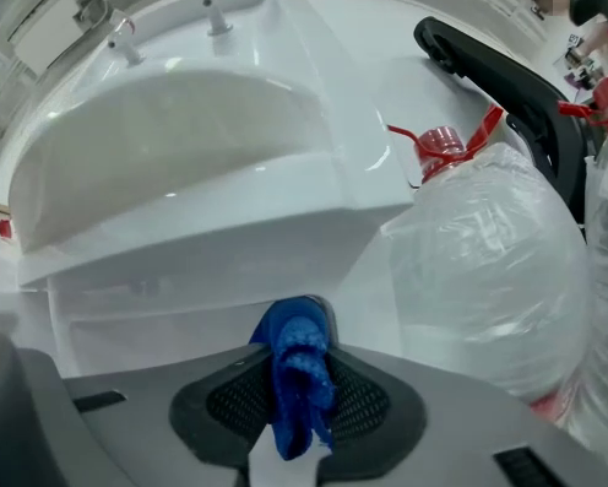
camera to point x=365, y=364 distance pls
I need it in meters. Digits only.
0.072
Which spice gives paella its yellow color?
Saffron
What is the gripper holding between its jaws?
A bunched-up blue cloth is between the gripper's jaws.
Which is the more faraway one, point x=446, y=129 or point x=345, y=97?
point x=446, y=129
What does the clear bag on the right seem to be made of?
Thin, see-through plastic
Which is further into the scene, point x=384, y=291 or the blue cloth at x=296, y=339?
point x=384, y=291
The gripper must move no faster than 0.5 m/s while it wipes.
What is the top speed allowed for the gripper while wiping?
The gripper may move at up to 0.5 m/s while wiping.
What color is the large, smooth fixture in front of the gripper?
White
